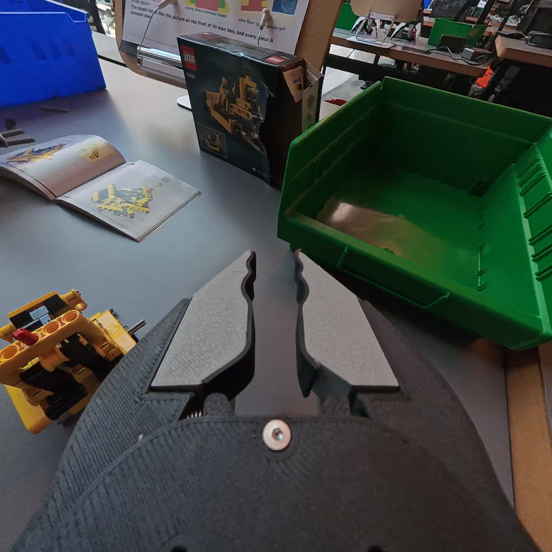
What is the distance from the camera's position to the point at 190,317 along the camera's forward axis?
8.5 centimetres

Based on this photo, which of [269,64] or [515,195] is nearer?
[269,64]

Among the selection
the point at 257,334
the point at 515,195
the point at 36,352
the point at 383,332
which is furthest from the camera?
the point at 515,195

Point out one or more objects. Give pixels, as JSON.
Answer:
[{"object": "green bin", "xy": [424, 268]}]

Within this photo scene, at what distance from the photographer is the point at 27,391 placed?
0.370 feet

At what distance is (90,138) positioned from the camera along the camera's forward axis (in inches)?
11.48

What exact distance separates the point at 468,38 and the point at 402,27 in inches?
14.45

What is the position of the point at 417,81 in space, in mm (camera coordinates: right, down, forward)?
(786, -1081, 1285)

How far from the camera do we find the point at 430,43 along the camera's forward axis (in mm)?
1357

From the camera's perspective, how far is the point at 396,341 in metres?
0.077

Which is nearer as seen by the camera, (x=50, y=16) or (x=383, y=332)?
(x=383, y=332)

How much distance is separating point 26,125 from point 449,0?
5021 millimetres

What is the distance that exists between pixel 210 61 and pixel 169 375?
0.320 m

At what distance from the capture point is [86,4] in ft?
3.605

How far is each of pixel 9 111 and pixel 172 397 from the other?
575mm

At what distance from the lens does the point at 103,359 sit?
0.129m

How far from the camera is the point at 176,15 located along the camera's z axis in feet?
1.072

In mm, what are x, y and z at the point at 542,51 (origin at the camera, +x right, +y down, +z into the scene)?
(1164, -980, 1012)
